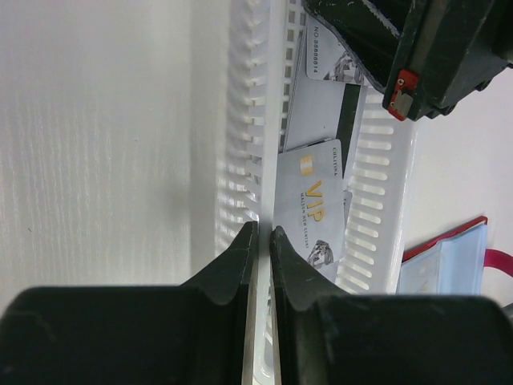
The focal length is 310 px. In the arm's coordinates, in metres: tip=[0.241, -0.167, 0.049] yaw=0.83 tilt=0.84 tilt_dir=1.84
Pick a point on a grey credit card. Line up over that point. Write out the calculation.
Grey credit card: at (309, 202)
Going straight down, the gripper lands at: (231, 216)
Gap right in the picture ≈ 0.050 m
Gap up in the picture ≈ 0.004 m
Picture right, in the arm's axes = (cos(yaw), sin(yaw)) = (cos(0.83), sin(0.83)) = (0.675, 0.738)
Picture up, in the arm's axes = (-sin(yaw), cos(yaw)) = (-0.738, 0.675)
Move = gap right × picture right + gap up × picture up = 0.050 × (0.675, 0.738) + 0.004 × (-0.738, 0.675) = (0.031, 0.040) m
Target = tip + move = (0.241, -0.167) + (0.031, 0.040) = (0.272, -0.127) m
Length of the move = √(0.031² + 0.040²) = 0.051 m
Lined up before the move (within 0.02 m)? 0.051 ≥ 0.02, so no
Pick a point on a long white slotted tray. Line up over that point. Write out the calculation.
Long white slotted tray: at (369, 266)
Going straight down, the gripper lands at: (231, 216)
Gap right in the picture ≈ 0.094 m
Gap up in the picture ≈ -0.044 m
Picture right, in the arm's axes = (cos(yaw), sin(yaw)) = (cos(0.83), sin(0.83)) = (0.675, 0.738)
Picture up, in the arm's axes = (-sin(yaw), cos(yaw)) = (-0.738, 0.675)
Move = gap right × picture right + gap up × picture up = 0.094 × (0.675, 0.738) + (-0.044) × (-0.738, 0.675) = (0.096, 0.040) m
Target = tip + move = (0.241, -0.167) + (0.096, 0.040) = (0.337, -0.127) m
Length of the move = √(0.096² + 0.040²) = 0.104 m
Lined up before the move (within 0.02 m)? 0.104 ≥ 0.02, so no
